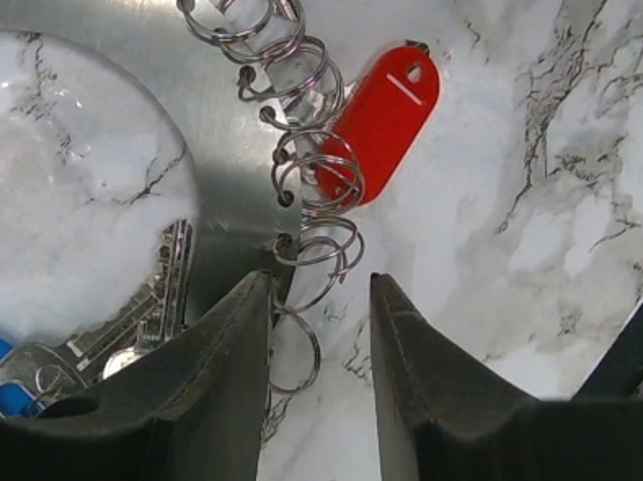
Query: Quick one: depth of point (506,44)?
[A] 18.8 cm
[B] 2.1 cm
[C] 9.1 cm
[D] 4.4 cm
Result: A
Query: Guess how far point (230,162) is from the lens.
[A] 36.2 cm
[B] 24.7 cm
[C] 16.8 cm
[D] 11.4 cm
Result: C
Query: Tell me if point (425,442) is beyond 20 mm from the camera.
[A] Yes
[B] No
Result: A
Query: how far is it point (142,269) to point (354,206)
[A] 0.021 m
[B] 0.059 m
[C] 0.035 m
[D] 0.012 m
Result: B
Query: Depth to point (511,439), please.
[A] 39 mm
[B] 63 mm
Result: A
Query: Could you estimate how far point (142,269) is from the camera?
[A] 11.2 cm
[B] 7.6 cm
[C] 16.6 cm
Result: C
